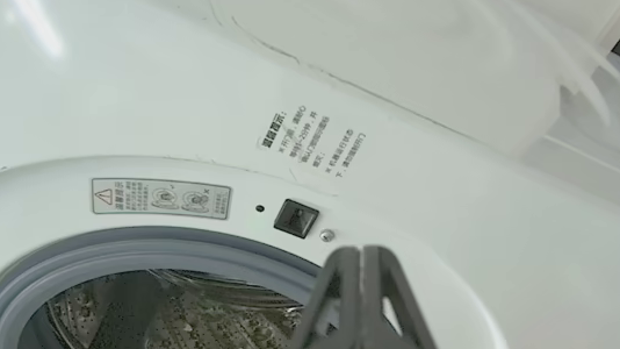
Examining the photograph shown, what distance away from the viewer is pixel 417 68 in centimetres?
34.5

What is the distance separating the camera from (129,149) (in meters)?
0.306

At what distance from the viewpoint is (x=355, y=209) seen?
1.042 feet

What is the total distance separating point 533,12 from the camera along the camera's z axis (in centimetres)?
76.0

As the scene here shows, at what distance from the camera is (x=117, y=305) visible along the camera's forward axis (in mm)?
779

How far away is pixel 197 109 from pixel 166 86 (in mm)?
18

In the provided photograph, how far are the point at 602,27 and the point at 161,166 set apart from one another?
0.768 metres

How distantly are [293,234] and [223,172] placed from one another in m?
0.058

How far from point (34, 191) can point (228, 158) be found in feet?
0.424

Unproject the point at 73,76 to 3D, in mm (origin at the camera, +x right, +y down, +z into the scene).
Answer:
(-113, -46, 288)

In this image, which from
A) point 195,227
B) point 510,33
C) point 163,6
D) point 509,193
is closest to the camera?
point 163,6

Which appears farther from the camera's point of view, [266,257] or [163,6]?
[266,257]

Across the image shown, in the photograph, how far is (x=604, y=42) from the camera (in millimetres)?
857

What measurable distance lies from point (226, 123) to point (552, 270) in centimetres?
20.9

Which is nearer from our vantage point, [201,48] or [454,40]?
[201,48]

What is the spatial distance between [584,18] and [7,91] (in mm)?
809

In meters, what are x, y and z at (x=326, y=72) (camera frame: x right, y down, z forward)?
(0.008, -0.049, 0.281)

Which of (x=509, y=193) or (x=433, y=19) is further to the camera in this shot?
(x=433, y=19)

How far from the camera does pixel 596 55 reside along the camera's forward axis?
724 mm

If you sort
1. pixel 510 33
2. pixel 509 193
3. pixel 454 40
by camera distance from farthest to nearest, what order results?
pixel 510 33 > pixel 454 40 > pixel 509 193

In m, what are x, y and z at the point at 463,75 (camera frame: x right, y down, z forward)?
(0.101, -0.065, 0.375)

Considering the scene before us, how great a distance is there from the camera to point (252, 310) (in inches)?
33.12

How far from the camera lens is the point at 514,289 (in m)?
0.343
